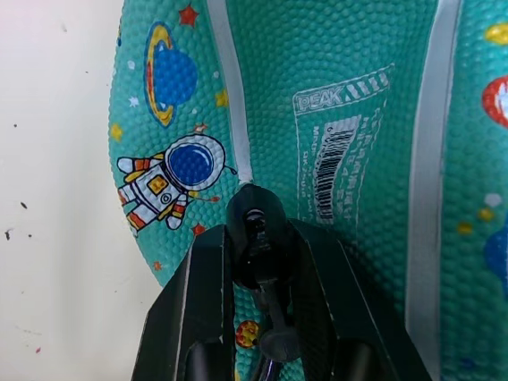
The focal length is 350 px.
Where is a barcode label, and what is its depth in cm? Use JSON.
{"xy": [340, 133], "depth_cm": 9.9}
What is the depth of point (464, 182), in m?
0.065
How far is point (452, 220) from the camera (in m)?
0.066
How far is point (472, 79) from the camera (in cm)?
6.8
